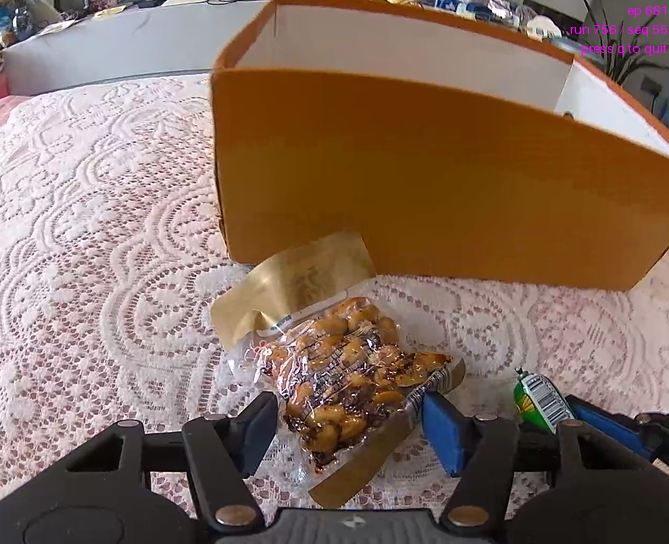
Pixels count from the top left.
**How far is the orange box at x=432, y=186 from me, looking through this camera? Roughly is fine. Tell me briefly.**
I'd estimate 18 cm.

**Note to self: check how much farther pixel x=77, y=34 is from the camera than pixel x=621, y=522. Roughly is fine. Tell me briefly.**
Something like 115 cm.

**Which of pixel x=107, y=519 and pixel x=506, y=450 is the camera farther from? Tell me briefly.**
pixel x=506, y=450

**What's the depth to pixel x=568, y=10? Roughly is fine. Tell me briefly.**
Its depth is about 130 cm.

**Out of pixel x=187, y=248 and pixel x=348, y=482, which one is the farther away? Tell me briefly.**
Pixel x=187, y=248 is the farther one.

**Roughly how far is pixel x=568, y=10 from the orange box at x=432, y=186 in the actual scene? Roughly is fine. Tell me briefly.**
Looks like 194 cm.

